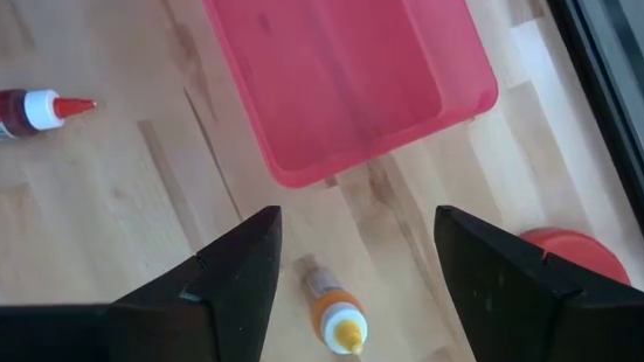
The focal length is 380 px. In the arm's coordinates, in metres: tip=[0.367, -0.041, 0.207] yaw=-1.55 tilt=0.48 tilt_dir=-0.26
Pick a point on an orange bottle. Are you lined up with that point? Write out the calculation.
Orange bottle: at (336, 311)
Where the gripper would land: (308, 210)
Offset right in the image ~ 0.010 m
Offset up in the image ~ -0.059 m
Image right, in the arm's axes = (cos(yaw), sin(yaw)) = (cos(-1.55), sin(-1.55)) = (0.021, -1.000)
Image up, in the arm's axes = (-sin(yaw), cos(yaw)) = (1.000, 0.021)
Move = offset right * image right + offset up * image up = 0.010 * (0.021, -1.000) + (-0.059) * (1.000, 0.021) = (-0.059, -0.011) m
Target = tip + move = (0.367, -0.041) + (-0.059, -0.011) = (0.308, -0.052) m
Length of the move = sqrt((-0.059)**2 + (-0.011)**2) = 0.060 m
Lined up (within 0.02 m)? 0.060 >= 0.02, so no
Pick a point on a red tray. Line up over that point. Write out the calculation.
Red tray: at (333, 58)
Where the gripper would land: (308, 210)
Offset right in the image ~ 0.021 m
Offset up in the image ~ 0.133 m
Image right, in the arm's axes = (cos(yaw), sin(yaw)) = (cos(-1.55), sin(-1.55)) = (0.021, -1.000)
Image up, in the arm's axes = (-sin(yaw), cos(yaw)) = (1.000, 0.021)
Move = offset right * image right + offset up * image up = 0.021 * (0.021, -1.000) + 0.133 * (1.000, 0.021) = (0.133, -0.018) m
Target = tip + move = (0.367, -0.041) + (0.133, -0.018) = (0.500, -0.059) m
Length of the move = sqrt(0.133**2 + (-0.018)**2) = 0.134 m
Lined up before moving (within 0.02 m)? 0.134 >= 0.02, so no
